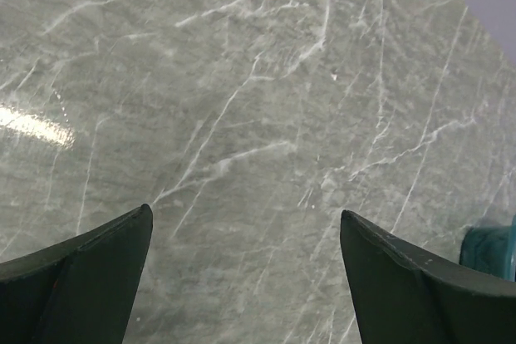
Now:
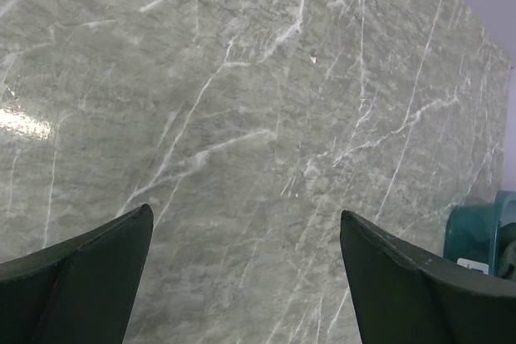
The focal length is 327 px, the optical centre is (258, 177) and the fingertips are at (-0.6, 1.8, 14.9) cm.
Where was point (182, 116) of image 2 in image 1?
[209, 125]
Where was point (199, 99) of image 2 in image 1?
[225, 109]
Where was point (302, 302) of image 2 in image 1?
[314, 312]
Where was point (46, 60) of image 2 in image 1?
[90, 67]
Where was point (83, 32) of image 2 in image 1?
[124, 44]
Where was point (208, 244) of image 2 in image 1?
[227, 249]
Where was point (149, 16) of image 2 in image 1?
[184, 30]
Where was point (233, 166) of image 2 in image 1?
[253, 175]
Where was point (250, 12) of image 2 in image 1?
[276, 31]
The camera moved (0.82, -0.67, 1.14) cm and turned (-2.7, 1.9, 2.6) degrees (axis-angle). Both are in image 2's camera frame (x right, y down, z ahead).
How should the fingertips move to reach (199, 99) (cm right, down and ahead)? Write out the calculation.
Same point in image 1: (225, 109)
Lens distortion: small
With the camera's turn undone = (225, 109) rotated by (2.7, -1.9, -2.6) degrees = (210, 94)
Shift in x = 210 - 199 = 11 px
Pixels from centre = 210 - 258 = -48 px
Depth = (focal length * move right - pixels from centre * move ahead) / shift = (327 * 0.82 - (-48) * 1.14) / 11 = (268.14 - (-54.72)) / 11 = 322.86 / 11 = 29.4 cm
Right of the camera = (x - centre x) * depth / focal length = (199 - 258) * 29.4 / 327 = -5.3 cm
Down from the camera = (y - centre y) * depth / focal length = (99 - 177) * 29.4 / 327 = -7.0 cm
Offset = (right, down, depth) - fingertips = (-5.3, -7.0, 29.4) - (-0.6, 1.8, 14.9) = (-4.7, -8.8, 14.5) cm
Between the fingers? no
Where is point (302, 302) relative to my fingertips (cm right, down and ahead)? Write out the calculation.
Same point in image 1: (314, 312)
Lens distortion: small, but the parallax is too slight for a reliable depth
Depth ~ 36.3 cm
Right of the camera = (x - centre x) * depth / focal length = (302 - 258) * 36.3 / 327 = 4.9 cm
Down from the camera = (y - centre y) * depth / focal length = (302 - 177) * 36.3 / 327 = 13.9 cm
Offset = (right, down, depth) - fingertips = (4.9, 13.9, 36.3) - (-0.6, 1.8, 14.9) = (5.5, 12.1, 21.4) cm
Between the fingers? no
